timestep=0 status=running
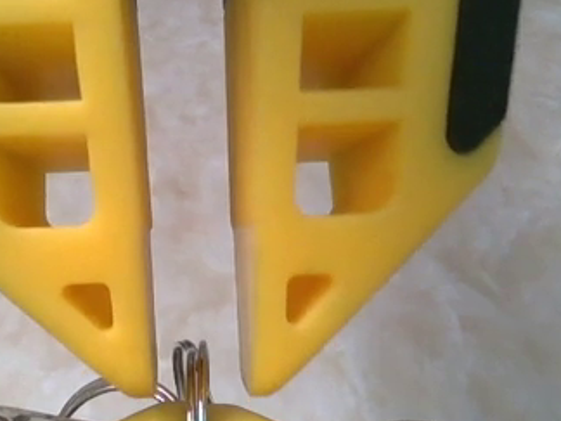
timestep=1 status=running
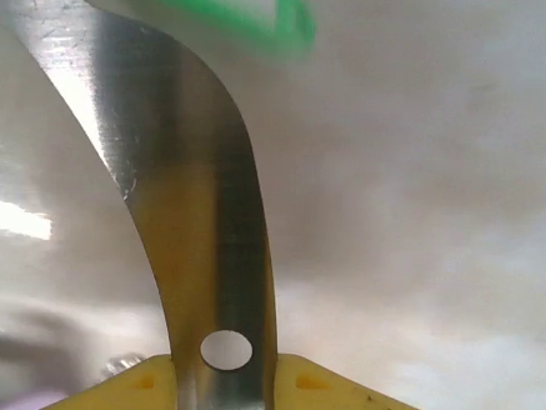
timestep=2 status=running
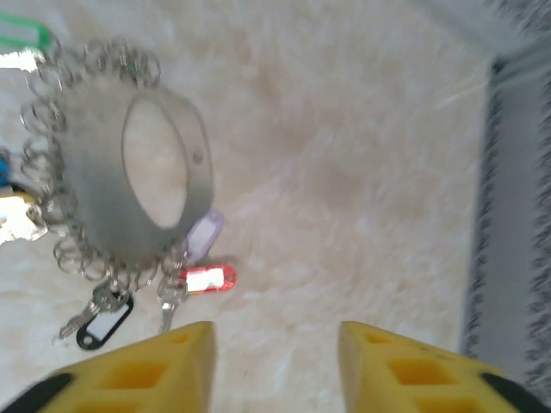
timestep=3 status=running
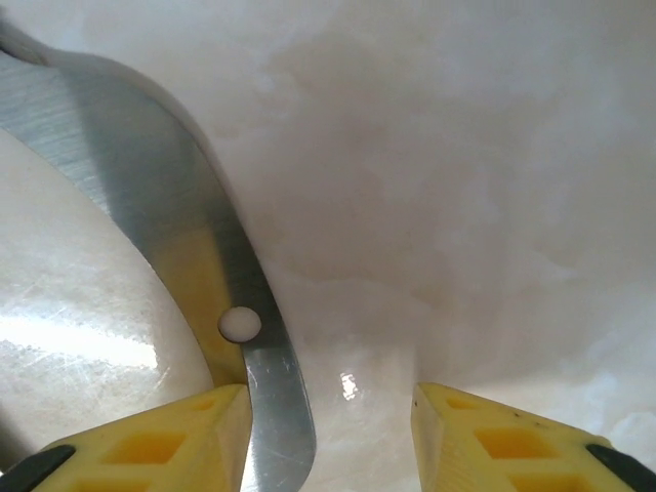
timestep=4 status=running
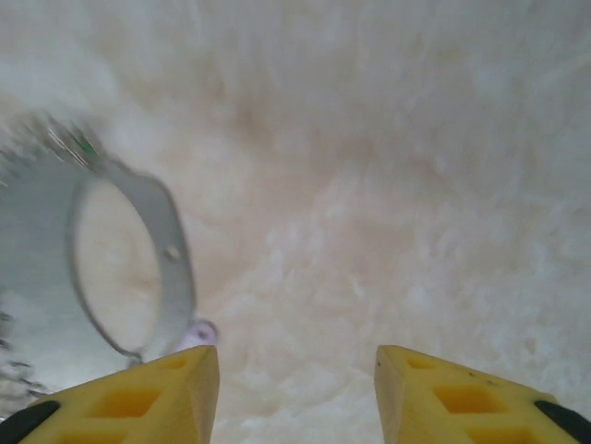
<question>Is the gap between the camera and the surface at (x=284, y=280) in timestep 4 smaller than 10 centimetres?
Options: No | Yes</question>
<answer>No</answer>
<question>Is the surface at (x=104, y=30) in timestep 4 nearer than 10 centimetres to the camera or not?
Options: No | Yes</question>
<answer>No</answer>
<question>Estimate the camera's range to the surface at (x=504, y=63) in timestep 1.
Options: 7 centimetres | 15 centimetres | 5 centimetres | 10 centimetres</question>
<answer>10 centimetres</answer>
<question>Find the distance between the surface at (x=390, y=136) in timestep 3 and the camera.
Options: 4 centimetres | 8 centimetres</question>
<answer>8 centimetres</answer>
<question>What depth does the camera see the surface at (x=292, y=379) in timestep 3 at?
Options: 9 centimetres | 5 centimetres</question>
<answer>9 centimetres</answer>
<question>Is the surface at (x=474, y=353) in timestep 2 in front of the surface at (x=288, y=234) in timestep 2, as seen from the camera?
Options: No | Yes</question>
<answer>No</answer>
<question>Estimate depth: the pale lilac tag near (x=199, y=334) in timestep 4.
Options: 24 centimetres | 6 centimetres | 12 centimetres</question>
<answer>24 centimetres</answer>
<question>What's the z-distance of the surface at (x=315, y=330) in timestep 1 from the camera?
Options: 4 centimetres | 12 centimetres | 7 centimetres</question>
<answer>12 centimetres</answer>
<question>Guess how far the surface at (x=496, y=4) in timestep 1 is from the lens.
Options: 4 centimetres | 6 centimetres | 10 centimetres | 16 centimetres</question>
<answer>10 centimetres</answer>
